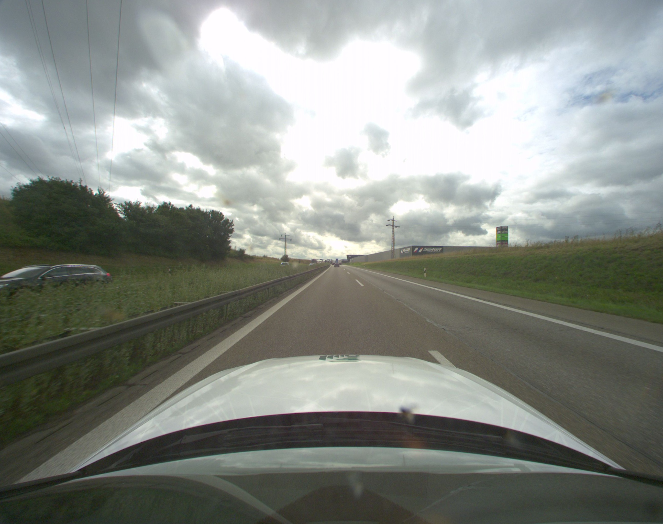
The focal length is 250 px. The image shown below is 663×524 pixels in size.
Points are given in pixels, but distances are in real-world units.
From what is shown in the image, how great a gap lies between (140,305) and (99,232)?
24.5 meters

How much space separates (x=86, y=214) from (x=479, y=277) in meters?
33.0

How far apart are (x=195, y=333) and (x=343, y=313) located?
385 centimetres

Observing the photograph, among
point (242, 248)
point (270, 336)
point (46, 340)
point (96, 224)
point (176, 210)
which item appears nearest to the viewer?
point (46, 340)

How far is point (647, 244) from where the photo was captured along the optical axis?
10391 millimetres

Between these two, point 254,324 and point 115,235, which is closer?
point 254,324

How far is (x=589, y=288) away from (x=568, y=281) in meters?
1.39

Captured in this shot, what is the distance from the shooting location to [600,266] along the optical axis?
1112 cm

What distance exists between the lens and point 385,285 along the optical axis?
16.2 m

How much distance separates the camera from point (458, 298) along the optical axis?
9936 mm

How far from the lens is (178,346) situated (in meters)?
4.44

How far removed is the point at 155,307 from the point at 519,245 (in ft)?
78.0

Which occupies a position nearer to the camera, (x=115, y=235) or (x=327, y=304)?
(x=327, y=304)

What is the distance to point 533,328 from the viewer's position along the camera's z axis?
552cm

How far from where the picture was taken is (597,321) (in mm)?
6065

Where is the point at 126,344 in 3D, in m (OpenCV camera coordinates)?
(-2.99, 1.18, 3.55)

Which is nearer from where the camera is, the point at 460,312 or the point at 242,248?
the point at 460,312

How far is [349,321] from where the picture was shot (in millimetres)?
6441

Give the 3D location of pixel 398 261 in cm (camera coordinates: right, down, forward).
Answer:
(1223, 20, 4864)

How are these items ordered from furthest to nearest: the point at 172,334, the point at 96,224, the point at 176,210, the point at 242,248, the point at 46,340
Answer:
the point at 242,248, the point at 176,210, the point at 96,224, the point at 172,334, the point at 46,340

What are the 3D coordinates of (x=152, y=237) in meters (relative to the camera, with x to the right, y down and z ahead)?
(-21.48, -2.64, 28.94)

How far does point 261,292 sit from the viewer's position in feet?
30.6

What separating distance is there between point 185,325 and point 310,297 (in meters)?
6.41
